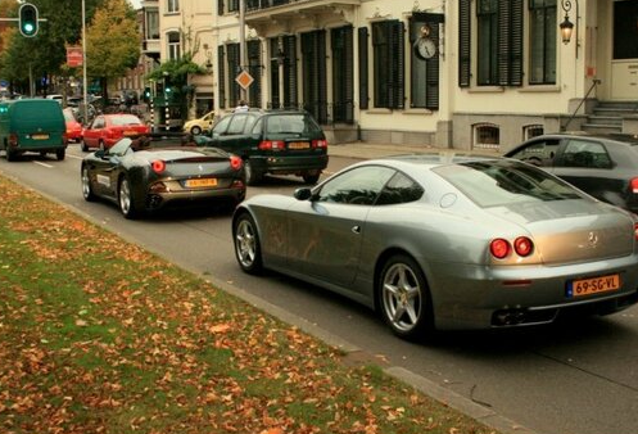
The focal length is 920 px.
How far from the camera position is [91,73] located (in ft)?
231

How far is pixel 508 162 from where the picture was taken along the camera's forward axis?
7.92 metres

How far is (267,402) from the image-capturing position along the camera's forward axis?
5.33 m

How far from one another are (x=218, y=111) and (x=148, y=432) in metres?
43.7

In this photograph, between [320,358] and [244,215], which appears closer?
[320,358]

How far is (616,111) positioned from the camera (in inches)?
948

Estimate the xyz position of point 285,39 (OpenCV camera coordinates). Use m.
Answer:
(-1.48, -7.86, 40.50)

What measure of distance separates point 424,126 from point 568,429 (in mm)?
26926

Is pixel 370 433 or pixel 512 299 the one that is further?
pixel 512 299

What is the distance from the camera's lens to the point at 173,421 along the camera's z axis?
5.04 m

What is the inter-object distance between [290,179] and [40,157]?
1386 centimetres

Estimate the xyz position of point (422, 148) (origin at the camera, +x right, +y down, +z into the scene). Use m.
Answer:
(3.57, -2.36, 31.44)

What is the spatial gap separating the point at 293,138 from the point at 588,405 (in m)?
14.8

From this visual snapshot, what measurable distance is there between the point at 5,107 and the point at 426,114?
47.9 ft

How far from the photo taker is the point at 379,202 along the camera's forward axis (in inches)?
303

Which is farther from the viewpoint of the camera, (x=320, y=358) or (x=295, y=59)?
(x=295, y=59)

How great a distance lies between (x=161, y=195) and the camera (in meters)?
14.3

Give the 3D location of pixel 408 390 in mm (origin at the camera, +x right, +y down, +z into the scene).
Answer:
(546, 1056, 5568)

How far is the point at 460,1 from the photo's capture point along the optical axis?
96.7 ft

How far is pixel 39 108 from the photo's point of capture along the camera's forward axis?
30.6 metres

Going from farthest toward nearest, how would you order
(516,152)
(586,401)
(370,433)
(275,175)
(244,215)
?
(275,175), (516,152), (244,215), (586,401), (370,433)

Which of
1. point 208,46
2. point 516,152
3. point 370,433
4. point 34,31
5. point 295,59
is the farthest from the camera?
point 208,46

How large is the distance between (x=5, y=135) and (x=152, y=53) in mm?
47003
